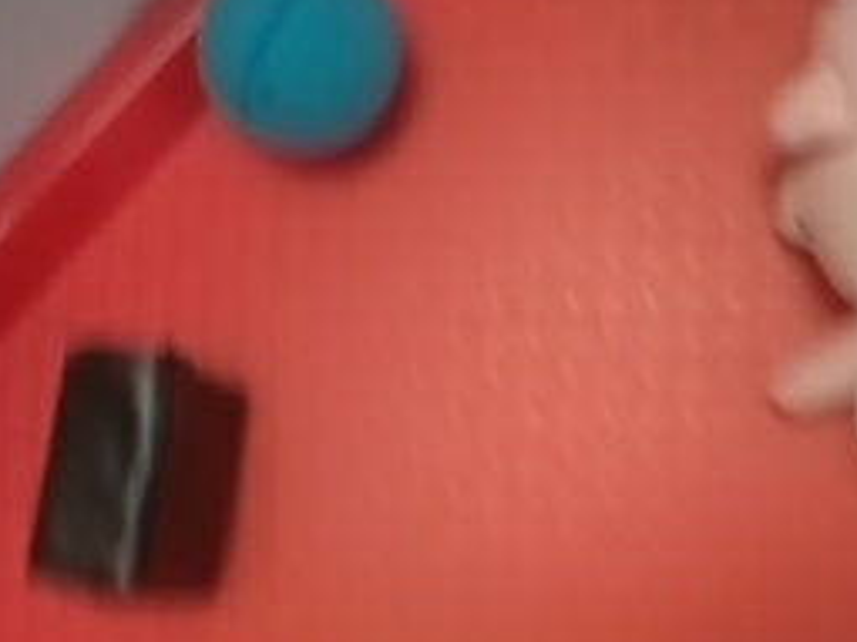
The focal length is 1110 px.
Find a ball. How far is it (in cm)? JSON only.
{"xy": [304, 38], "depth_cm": 20.6}
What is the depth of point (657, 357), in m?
0.23
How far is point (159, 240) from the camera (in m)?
0.24
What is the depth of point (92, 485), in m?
0.20
